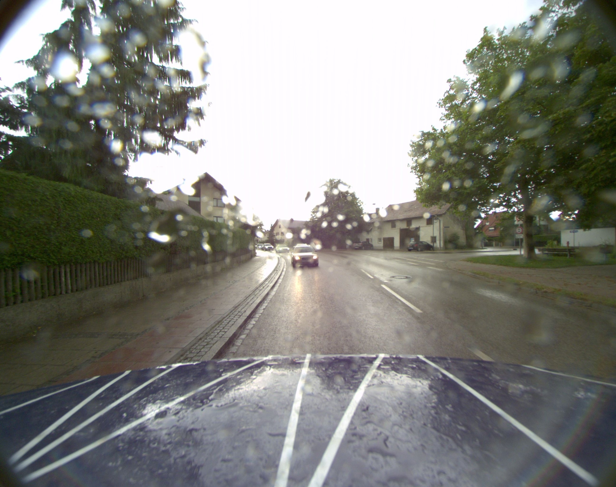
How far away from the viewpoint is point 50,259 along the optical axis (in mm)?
3754

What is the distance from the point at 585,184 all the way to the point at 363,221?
135ft

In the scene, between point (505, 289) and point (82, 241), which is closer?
point (82, 241)

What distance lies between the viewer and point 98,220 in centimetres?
461

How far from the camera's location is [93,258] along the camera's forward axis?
451 cm

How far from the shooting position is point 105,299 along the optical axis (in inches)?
187

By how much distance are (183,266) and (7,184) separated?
4917 millimetres

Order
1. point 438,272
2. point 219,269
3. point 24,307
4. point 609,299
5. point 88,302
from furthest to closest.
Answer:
point 219,269, point 438,272, point 609,299, point 88,302, point 24,307

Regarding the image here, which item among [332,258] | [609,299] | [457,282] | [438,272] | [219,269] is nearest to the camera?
[609,299]

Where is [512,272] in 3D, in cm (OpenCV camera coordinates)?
(886, 117, 942)

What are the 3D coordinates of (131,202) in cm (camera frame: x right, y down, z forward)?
(-578, -141, 703)

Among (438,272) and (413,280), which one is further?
(438,272)

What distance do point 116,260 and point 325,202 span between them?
128 ft

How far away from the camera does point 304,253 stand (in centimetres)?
1496

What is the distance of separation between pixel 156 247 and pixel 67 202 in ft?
7.95

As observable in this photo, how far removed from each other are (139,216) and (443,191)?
44.0 feet

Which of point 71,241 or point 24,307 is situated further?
point 71,241

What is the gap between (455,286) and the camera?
7366mm

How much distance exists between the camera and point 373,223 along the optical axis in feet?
139

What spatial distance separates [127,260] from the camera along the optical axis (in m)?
5.30

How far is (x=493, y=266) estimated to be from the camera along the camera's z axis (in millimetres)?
11777

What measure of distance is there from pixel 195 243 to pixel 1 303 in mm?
5722

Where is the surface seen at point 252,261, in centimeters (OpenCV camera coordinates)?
(-494, 135, 1868)
